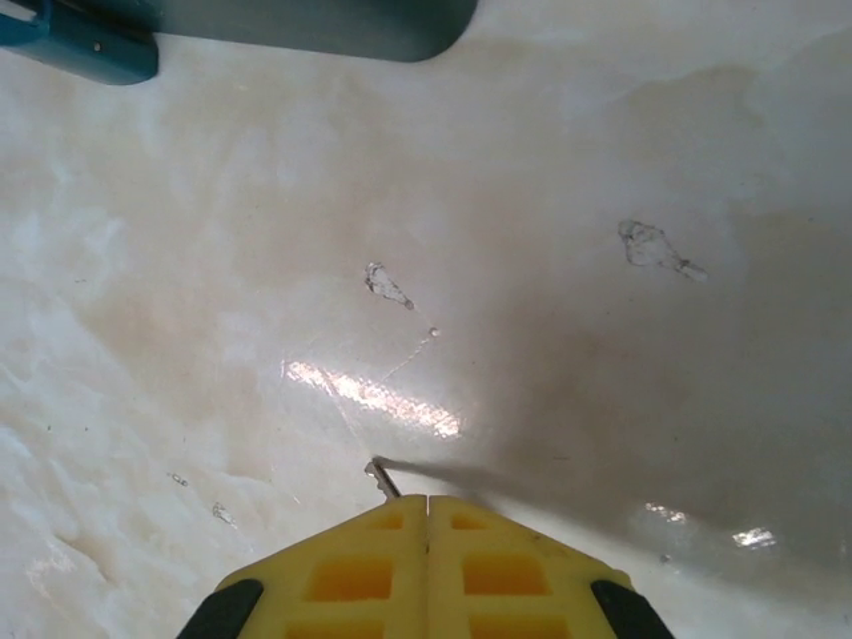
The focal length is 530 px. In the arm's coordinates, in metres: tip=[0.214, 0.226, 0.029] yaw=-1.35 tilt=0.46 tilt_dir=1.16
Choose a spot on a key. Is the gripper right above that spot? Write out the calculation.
Key: at (381, 475)
Where the gripper would land: (465, 471)
Gap right in the picture ≈ -0.021 m
Gap up in the picture ≈ -0.005 m
Picture right, in the arm's axes = (cos(yaw), sin(yaw)) = (cos(-1.35), sin(-1.35)) = (0.219, -0.976)
Picture up, in the arm's axes = (-sin(yaw), cos(yaw)) = (0.976, 0.219)
Move = gap right × picture right + gap up × picture up = -0.021 × (0.219, -0.976) + (-0.005) × (0.976, 0.219) = (-0.009, 0.019) m
Goal = tip + move = (0.214, 0.226) + (-0.009, 0.019) = (0.205, 0.245) m
Length of the move = √((-0.009)² + 0.019²) = 0.021 m
Lined up (within 0.02 m)? 0.021 ≥ 0.02, so no
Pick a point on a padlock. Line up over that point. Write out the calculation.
Padlock: at (306, 20)
Where the gripper would land: (465, 471)
Gap right in the picture ≈ -0.022 m
Gap up in the picture ≈ 0.086 m
Picture right, in the arm's axes = (cos(yaw), sin(yaw)) = (cos(-1.35), sin(-1.35)) = (0.219, -0.976)
Picture up, in the arm's axes = (-sin(yaw), cos(yaw)) = (0.976, 0.219)
Move = gap right × picture right + gap up × picture up = -0.022 × (0.219, -0.976) + 0.086 × (0.976, 0.219) = (0.079, 0.040) m
Goal = tip + move = (0.214, 0.226) + (0.079, 0.040) = (0.293, 0.266) m
Length of the move = √(0.079² + 0.040²) = 0.089 m
Lined up already (within 0.02 m)? 0.089 ≥ 0.02, so no
